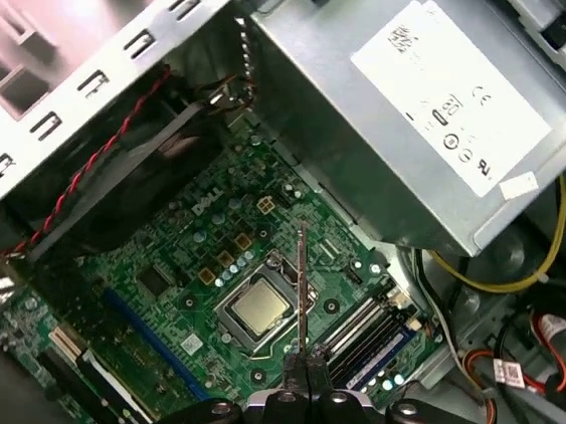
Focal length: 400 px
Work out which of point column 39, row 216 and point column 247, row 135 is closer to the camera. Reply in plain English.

Point column 39, row 216 is closest.

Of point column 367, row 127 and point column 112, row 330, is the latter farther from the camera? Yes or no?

yes

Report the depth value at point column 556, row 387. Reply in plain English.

Around 9.1 inches.

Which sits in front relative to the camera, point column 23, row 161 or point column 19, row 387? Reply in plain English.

Point column 23, row 161 sits closer.

